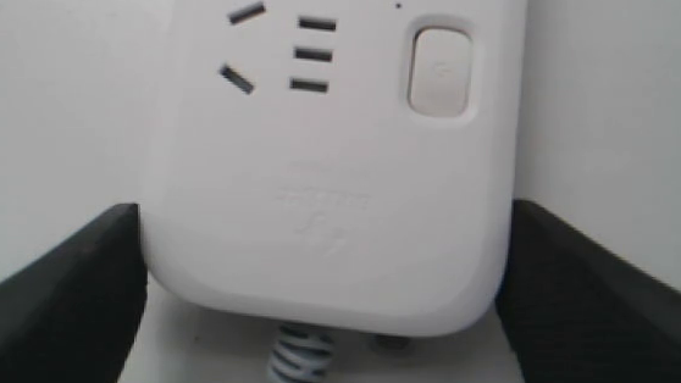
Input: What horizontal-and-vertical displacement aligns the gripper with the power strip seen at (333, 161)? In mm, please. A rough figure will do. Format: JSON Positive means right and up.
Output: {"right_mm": 1, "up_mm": 26}
